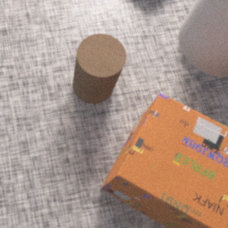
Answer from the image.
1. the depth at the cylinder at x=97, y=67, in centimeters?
20.1cm.
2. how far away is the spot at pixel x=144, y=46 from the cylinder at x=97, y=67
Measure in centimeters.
8.0cm.
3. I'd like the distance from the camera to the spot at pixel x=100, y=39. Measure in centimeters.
20.9cm.
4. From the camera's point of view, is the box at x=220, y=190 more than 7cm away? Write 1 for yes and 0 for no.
1
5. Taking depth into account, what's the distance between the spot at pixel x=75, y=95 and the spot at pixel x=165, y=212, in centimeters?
11.3cm.
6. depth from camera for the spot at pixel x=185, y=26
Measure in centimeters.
26.4cm.
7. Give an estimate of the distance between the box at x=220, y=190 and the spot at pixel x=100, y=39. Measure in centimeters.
12.0cm.
